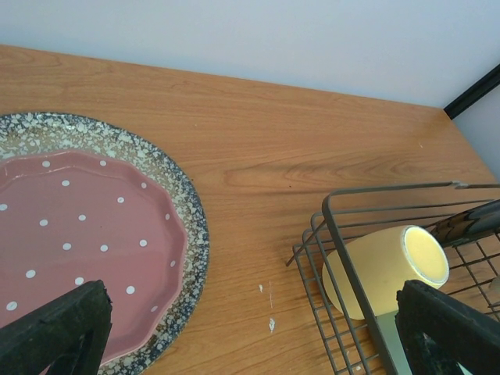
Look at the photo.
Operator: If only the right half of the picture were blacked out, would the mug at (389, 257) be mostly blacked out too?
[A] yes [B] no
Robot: A
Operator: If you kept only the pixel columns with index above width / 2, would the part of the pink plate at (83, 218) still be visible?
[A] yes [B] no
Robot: B
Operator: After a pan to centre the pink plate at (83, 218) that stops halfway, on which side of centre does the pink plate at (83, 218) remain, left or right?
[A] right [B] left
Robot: B
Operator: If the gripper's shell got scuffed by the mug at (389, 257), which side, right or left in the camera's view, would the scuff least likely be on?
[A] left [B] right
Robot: A
